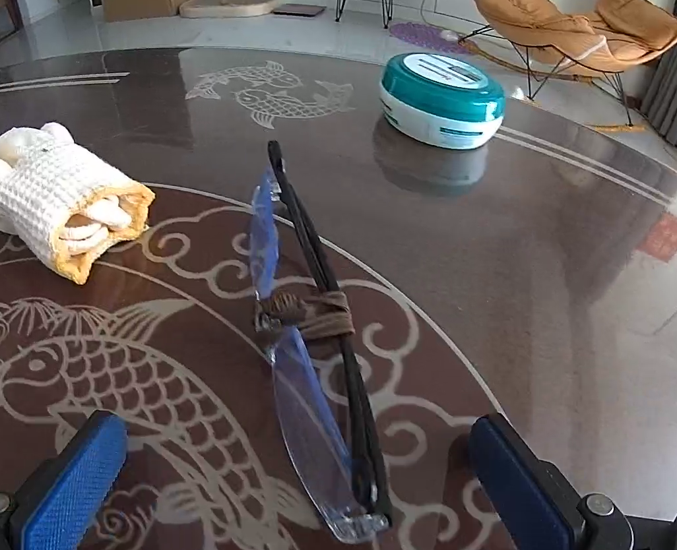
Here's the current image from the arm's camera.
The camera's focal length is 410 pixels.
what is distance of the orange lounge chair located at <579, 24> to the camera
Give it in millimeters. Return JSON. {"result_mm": 1004}
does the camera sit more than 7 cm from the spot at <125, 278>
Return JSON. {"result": true}
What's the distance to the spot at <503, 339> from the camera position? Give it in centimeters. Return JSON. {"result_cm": 13.7}
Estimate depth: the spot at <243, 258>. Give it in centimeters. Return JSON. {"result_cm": 14.9}
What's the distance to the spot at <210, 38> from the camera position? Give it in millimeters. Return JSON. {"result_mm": 1744}
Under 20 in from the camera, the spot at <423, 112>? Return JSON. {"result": true}
